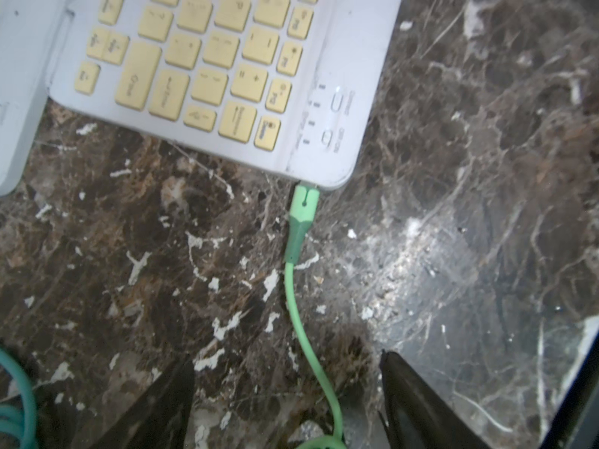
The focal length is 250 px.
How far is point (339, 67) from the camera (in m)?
0.112
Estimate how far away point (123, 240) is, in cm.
11.7
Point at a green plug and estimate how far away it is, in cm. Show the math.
Location: (306, 199)
Edge pixels: (289, 263), (308, 187)
Span in pixels = sqrt((308 - 289)^2 + (263 - 187)^2) = 78 px
Real span: about 3.1 cm
Depth = focal length * real span / span in pixels = 250 * 3.1 / 78 = 9.9 cm
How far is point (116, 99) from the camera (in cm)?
11.6
